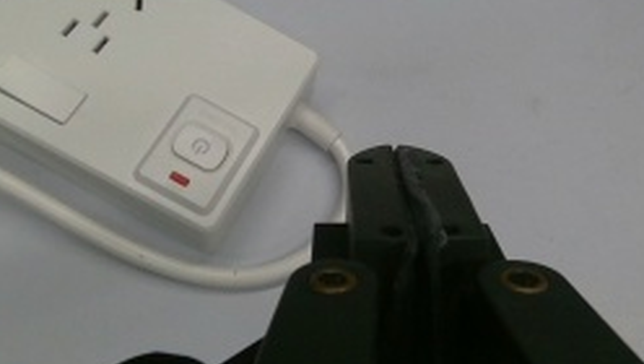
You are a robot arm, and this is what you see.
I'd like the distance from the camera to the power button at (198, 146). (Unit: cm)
19.9 cm
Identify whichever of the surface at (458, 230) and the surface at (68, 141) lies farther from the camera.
the surface at (68, 141)
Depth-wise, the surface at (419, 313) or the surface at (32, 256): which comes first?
the surface at (419, 313)
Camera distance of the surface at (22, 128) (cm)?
19.3 cm
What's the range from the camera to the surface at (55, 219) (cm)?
19.7 cm
